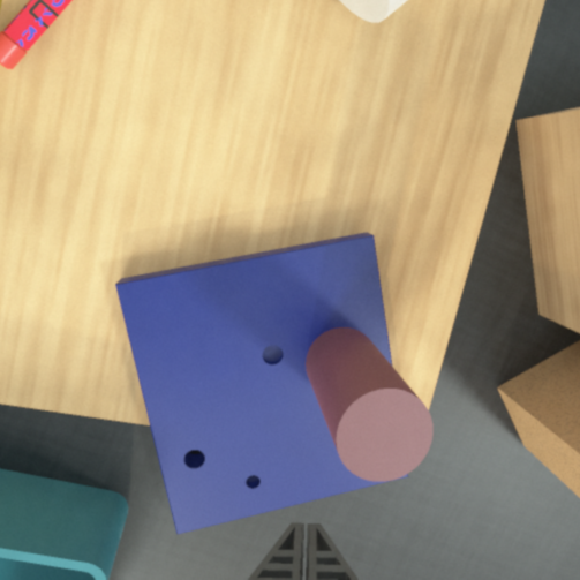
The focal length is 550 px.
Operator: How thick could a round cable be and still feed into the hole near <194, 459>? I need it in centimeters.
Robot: 1
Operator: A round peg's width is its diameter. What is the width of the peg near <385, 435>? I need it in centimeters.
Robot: 3
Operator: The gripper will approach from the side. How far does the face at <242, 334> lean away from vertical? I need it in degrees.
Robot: 90
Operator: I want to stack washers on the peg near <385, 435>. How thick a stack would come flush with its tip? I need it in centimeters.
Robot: 7
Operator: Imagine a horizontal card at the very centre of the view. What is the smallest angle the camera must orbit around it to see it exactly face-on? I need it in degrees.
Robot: 14
